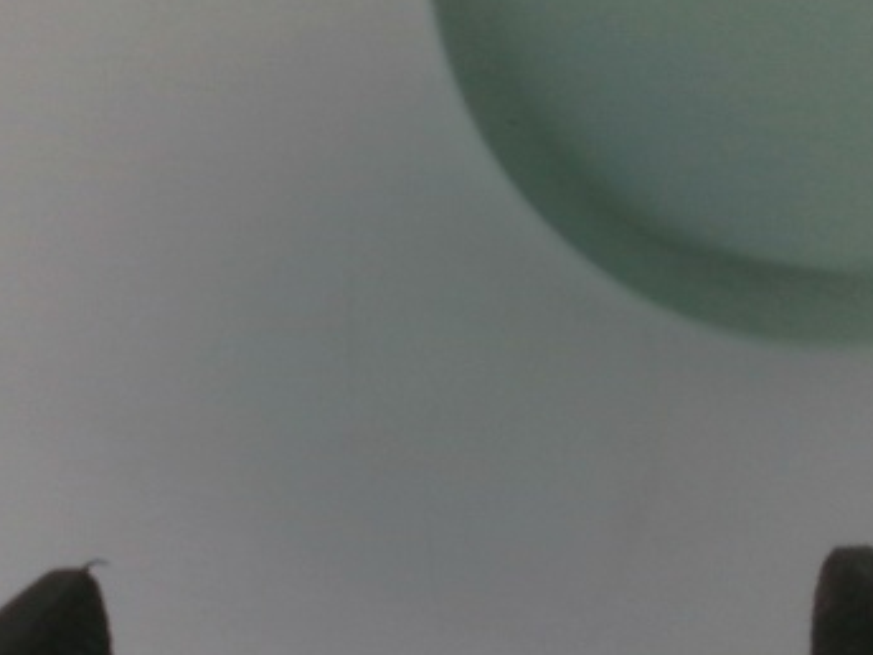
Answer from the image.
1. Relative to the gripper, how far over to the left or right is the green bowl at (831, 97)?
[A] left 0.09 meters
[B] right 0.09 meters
B
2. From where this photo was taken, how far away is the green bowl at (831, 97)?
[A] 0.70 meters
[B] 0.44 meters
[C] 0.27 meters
C
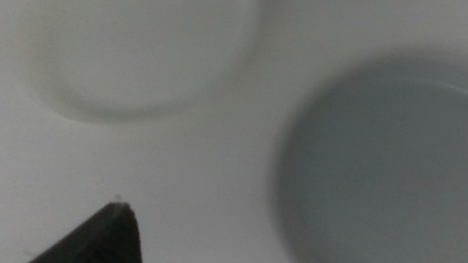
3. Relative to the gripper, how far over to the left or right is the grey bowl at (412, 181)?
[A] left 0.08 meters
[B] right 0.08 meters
B
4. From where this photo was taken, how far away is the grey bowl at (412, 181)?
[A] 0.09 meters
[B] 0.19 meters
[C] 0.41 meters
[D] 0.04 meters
C
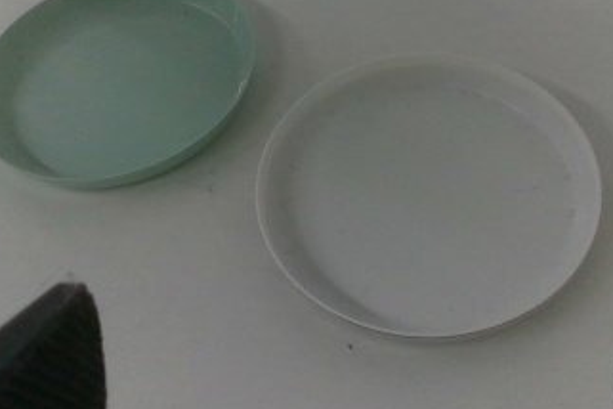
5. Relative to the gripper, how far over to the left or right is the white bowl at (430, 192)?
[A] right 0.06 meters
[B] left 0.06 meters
A
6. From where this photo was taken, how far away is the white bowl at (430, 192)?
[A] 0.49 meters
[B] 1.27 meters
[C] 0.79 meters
A
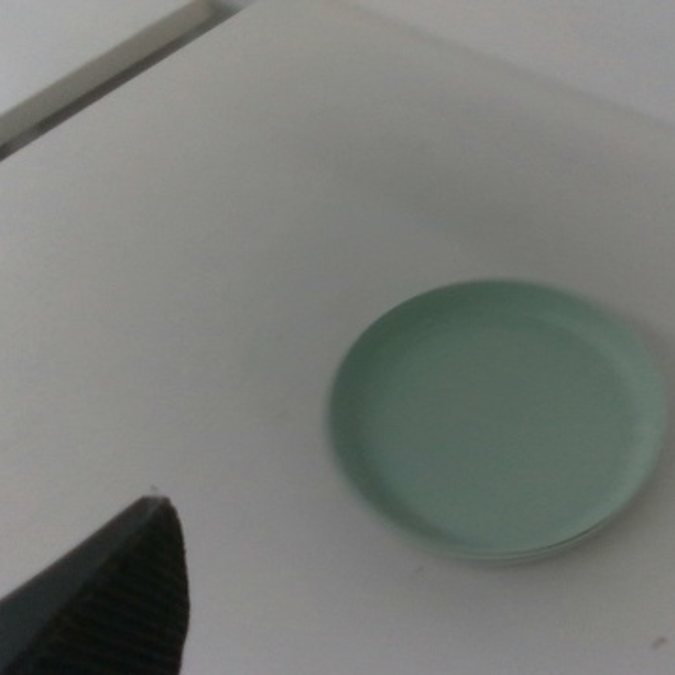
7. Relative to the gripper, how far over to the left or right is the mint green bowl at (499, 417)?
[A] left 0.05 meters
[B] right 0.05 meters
B
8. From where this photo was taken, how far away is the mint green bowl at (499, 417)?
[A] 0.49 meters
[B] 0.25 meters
A
